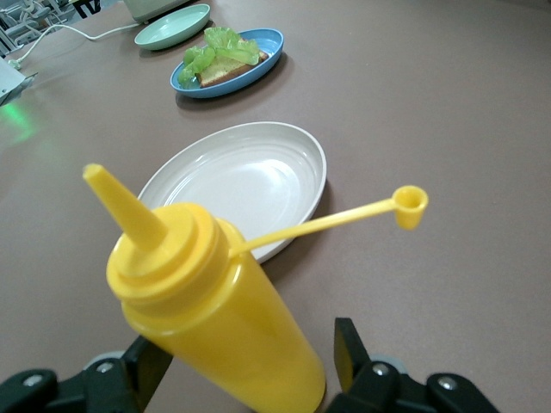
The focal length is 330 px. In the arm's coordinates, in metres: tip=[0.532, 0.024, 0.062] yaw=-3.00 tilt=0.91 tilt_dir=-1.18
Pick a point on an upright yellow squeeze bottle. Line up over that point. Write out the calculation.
Upright yellow squeeze bottle: at (216, 310)
Spot straight below the gripper: (255, 329)
Gap right in the image ≈ 0.013 m (measured in the arm's xy plane; from this camera angle, the point appears left of the landing spot)
Gap up in the image ≈ -0.022 m (measured in the arm's xy plane; from this camera angle, the point appears above the landing spot)
Image right, in the arm's axes = (cos(yaw), sin(yaw)) = (cos(-3.00), sin(-3.00)) = (-0.990, -0.141)
Image up, in the arm's axes = (-sin(yaw), cos(yaw)) = (0.141, -0.990)
Move = gap right × image right + gap up × image up = 0.013 × (-0.990, -0.141) + (-0.022) × (0.141, -0.990) = (-0.016, 0.020) m
New position = tip + move = (0.532, 0.024) + (-0.016, 0.020) = (0.516, 0.044) m
Length of the move = √((-0.016)² + 0.020²) = 0.026 m
Already lined up (within 0.02 m)? 0.026 ≥ 0.02, so no
